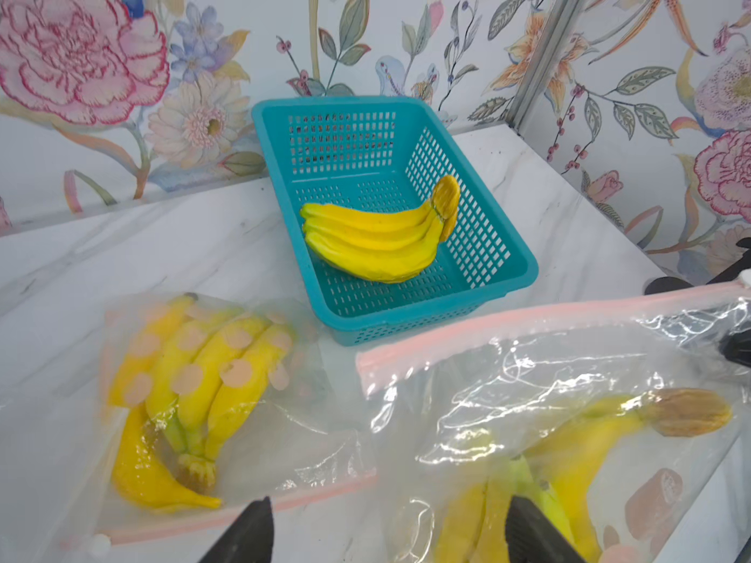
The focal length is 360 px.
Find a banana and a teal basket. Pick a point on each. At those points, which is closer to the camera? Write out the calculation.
Banana: pixel (150, 340), depth ≈ 31.5 cm
Teal basket: pixel (362, 153), depth ≈ 57.8 cm
Depths: 31.5 < 57.8
Closer: banana
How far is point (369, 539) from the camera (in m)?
0.33
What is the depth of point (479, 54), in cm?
66.4
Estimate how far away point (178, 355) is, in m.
0.31
